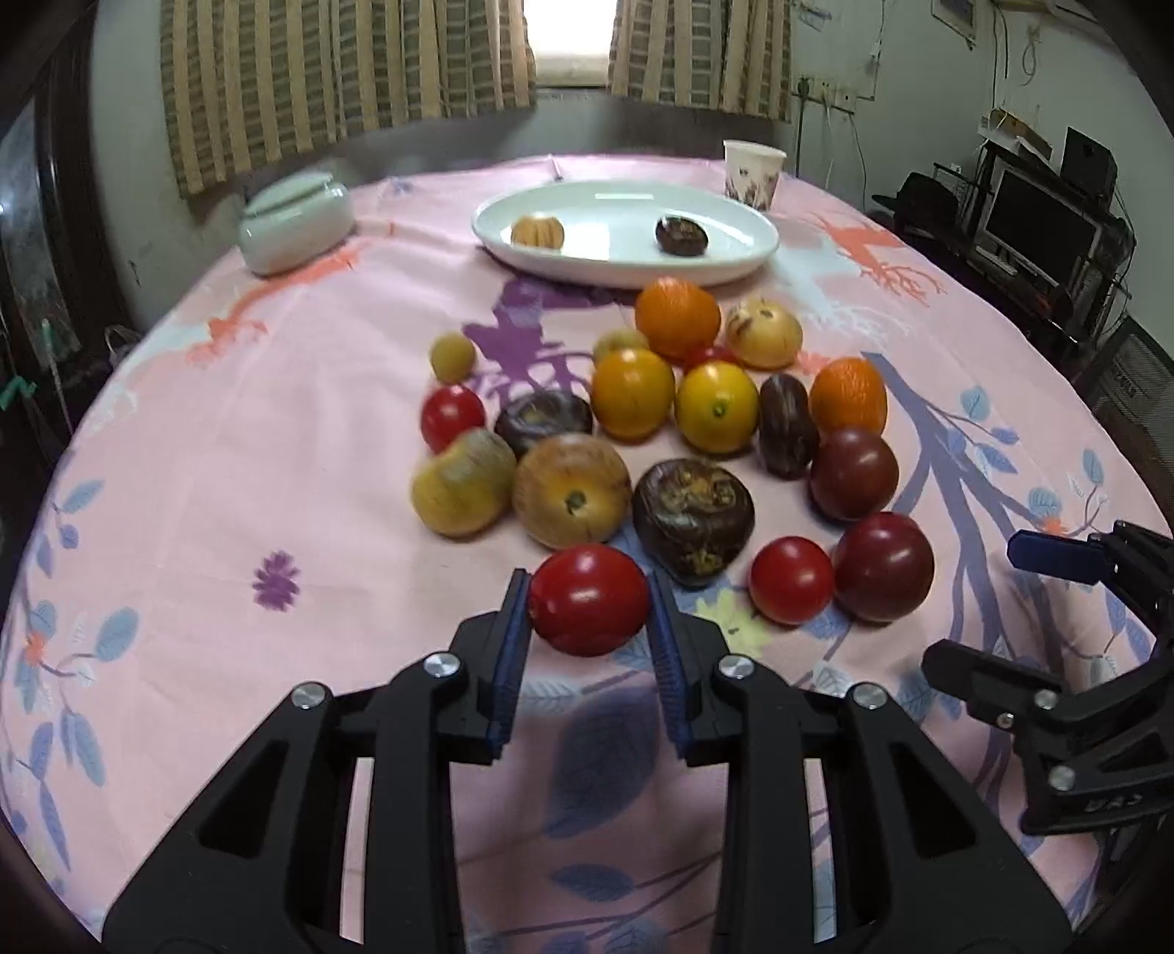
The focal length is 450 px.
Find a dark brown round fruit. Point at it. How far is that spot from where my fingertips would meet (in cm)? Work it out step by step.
Where the fingertips would meet: at (586, 583), depth: about 13.1 cm
Dark brown round fruit: at (690, 508), depth: about 14.6 cm
Ahead = object depth - fingertip depth = 14.6 - 13.1 = 1.5 cm
Right of the fingertips: about 3.5 cm
Down from the fingertips: about -2.1 cm
Distance = sqrt(ahead^2 + right^2 + down^2) = sqrt(1.5^2 + 3.5^2 + (-2.1)^2) = 4.3 cm
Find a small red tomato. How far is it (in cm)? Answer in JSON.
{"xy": [588, 594], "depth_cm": 10.2}
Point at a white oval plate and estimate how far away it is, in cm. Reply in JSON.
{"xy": [609, 220], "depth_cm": 39.0}
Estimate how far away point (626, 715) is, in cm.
12.1
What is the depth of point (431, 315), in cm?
27.5
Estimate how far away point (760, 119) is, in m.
0.875
